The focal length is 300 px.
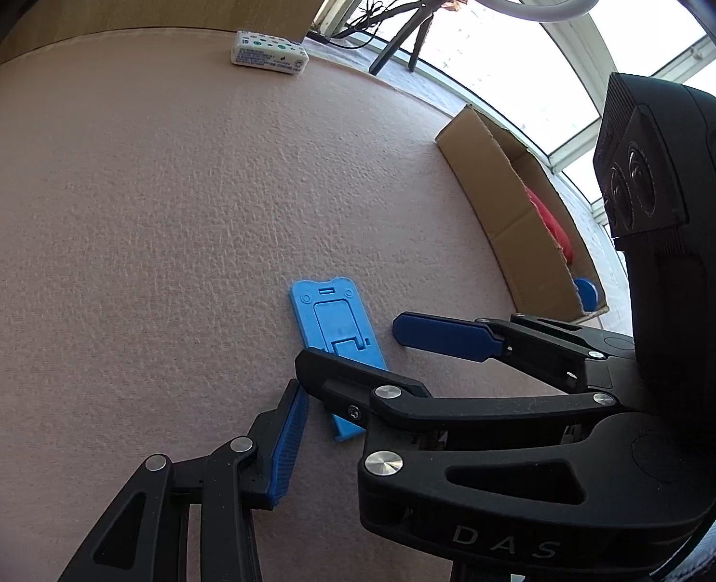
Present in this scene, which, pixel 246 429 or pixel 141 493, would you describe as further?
pixel 246 429

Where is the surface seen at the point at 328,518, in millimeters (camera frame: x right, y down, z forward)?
(-12, 94, 96)

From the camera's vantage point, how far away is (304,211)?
0.529ft

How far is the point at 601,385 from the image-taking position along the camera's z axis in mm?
80

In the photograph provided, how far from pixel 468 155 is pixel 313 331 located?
0.26 metres

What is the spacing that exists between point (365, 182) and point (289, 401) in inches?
6.32

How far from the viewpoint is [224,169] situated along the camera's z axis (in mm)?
145

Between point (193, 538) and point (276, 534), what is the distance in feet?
0.11

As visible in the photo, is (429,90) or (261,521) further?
(429,90)

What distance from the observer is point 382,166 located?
0.22 m

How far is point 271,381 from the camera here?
4.45 inches

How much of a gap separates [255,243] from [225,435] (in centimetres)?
8.8

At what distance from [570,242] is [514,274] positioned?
6.63 inches

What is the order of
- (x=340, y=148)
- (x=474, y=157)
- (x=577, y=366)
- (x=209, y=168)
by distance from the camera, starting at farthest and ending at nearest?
(x=474, y=157), (x=340, y=148), (x=209, y=168), (x=577, y=366)

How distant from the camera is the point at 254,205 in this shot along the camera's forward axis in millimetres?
145

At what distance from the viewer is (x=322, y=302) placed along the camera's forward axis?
140 millimetres

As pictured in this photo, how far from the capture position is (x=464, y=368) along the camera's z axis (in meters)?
0.17

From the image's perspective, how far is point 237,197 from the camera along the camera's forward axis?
14.2 centimetres

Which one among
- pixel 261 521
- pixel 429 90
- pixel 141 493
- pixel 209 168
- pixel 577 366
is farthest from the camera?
pixel 429 90

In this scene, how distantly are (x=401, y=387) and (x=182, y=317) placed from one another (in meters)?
0.09

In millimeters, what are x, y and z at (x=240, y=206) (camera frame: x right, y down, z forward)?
(-60, -44, 141)

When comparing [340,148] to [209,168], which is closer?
[209,168]

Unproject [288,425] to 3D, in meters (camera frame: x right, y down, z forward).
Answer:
(-0.021, 0.040, 0.081)
